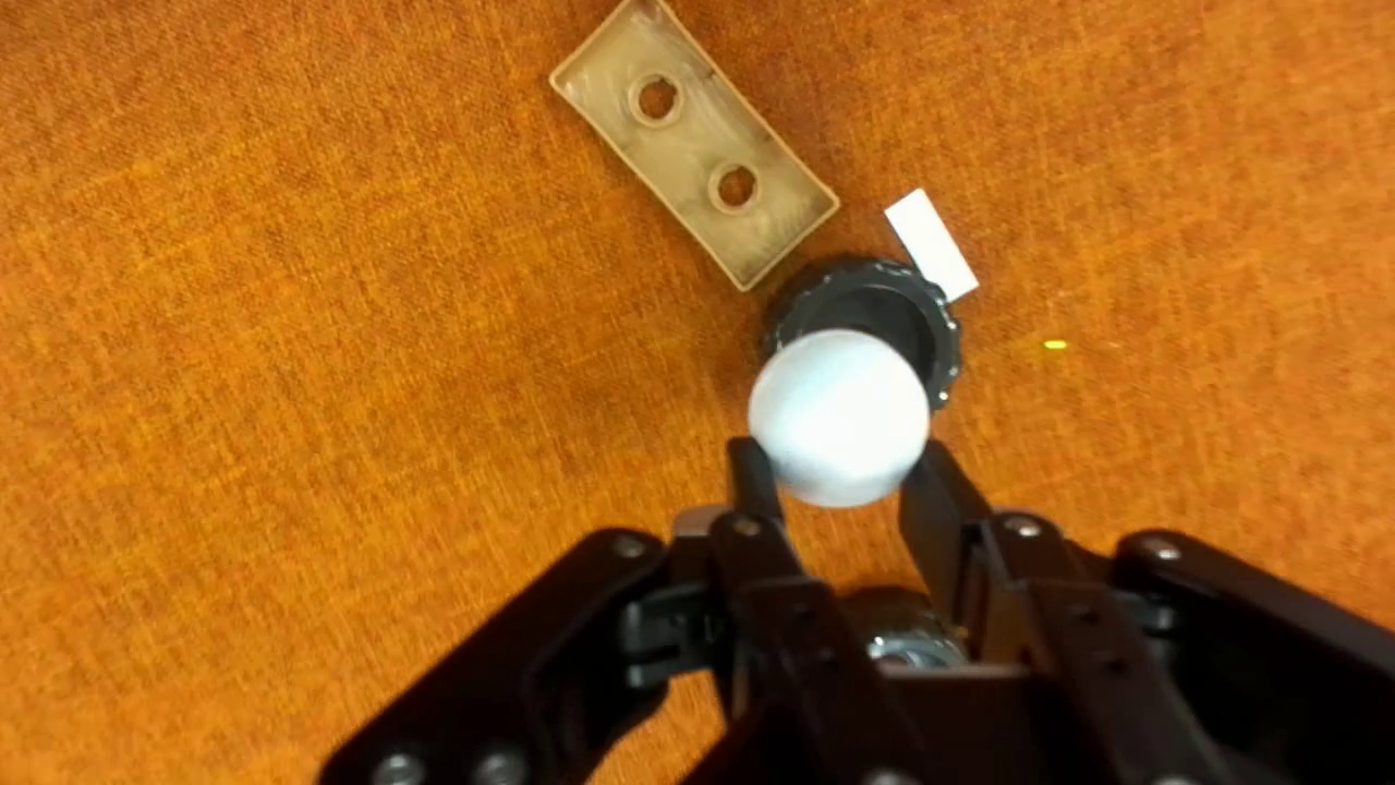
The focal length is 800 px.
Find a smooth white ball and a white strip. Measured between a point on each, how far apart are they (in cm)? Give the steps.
Smooth white ball: pixel (837, 421), depth ~ 15.5 cm
White strip: pixel (932, 244), depth ~ 26.2 cm
Offset across the image ~ 7.4 cm
Depth offset = 26.2 - 15.5 = 10.7 cm
Total distance = sqrt(offset across the image**2 + depth offset**2) = sqrt(7.4**2 + 10.7**2) = 13.0 cm
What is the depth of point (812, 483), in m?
0.158
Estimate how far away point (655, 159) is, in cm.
25.2
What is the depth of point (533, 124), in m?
0.254
